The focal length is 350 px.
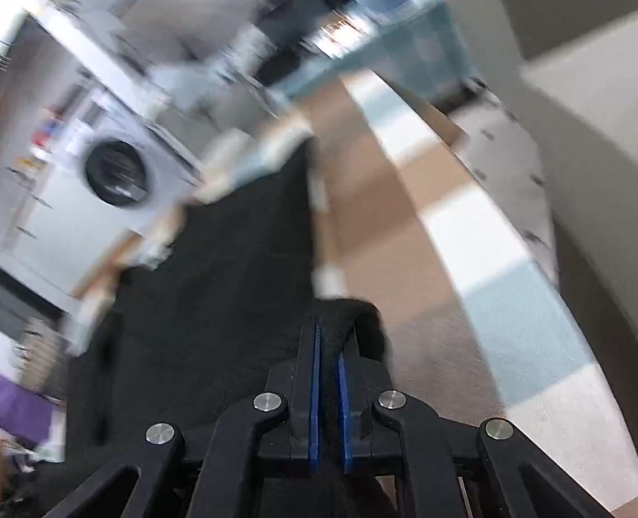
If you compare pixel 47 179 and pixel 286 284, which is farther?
pixel 47 179

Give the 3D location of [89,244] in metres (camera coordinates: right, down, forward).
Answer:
(-1.769, -0.100, 2.211)

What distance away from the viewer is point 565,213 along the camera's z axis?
18.5 cm

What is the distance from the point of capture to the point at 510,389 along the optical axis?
5.11 inches

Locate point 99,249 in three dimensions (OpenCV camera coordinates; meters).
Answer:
(-1.689, -0.062, 2.256)

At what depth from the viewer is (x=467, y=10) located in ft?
1.574

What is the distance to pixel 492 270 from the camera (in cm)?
16.7

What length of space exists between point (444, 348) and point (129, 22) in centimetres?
258.1

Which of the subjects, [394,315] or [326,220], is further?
[326,220]

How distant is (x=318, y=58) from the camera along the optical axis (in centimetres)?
85.9

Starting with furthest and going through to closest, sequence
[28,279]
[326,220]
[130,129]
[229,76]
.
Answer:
[28,279], [130,129], [229,76], [326,220]

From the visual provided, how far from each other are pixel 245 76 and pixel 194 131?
386 mm

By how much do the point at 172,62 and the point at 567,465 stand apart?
2136 mm

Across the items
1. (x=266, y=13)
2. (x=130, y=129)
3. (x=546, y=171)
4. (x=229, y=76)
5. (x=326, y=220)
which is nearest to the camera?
(x=546, y=171)

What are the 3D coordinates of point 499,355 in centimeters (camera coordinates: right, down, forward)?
(8.5, 4.6, 14.2)

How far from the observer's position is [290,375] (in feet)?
0.314

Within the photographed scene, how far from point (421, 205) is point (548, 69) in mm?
125

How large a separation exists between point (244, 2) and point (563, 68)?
7.564ft

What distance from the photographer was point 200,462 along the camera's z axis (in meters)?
0.066

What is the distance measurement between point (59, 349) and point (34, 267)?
166.0 cm

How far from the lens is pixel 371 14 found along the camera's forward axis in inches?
30.74

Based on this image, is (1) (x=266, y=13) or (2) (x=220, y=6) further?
(2) (x=220, y=6)

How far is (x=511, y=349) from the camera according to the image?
0.139 m
